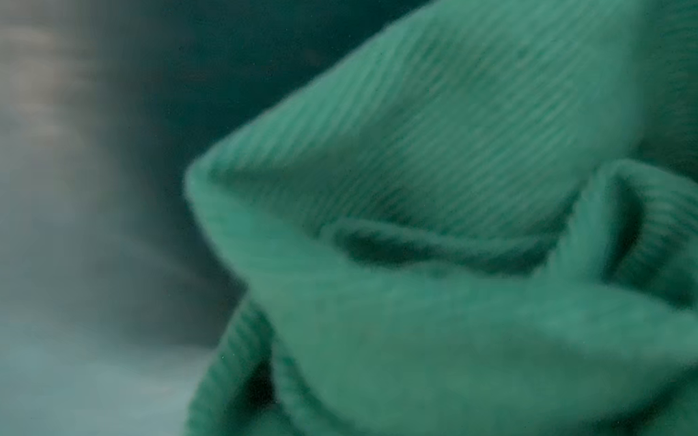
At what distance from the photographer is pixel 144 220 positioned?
0.082 m

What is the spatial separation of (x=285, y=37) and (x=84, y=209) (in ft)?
0.125

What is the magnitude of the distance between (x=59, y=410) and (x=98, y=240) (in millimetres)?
38

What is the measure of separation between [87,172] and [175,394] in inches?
1.96

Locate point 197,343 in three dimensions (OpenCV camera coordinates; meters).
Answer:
(-0.027, 0.022, 0.099)

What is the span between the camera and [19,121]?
71 millimetres

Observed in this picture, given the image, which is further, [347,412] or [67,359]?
[67,359]

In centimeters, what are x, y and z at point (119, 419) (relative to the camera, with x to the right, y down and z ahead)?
(-4.3, 3.7, 10.7)

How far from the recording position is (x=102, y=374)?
0.099 meters

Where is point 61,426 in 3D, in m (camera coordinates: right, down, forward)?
(-0.052, 0.037, 0.105)

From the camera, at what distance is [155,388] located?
0.342ft

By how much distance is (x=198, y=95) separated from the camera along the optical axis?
0.237 ft

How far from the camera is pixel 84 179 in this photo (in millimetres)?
77

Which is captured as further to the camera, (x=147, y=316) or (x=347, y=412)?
(x=147, y=316)

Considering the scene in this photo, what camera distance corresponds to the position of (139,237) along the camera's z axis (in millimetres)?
84

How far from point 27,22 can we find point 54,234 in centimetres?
2.9

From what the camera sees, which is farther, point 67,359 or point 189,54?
point 67,359

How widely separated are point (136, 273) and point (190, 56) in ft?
0.121

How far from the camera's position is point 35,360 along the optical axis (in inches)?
3.71

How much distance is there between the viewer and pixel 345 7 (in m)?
0.067
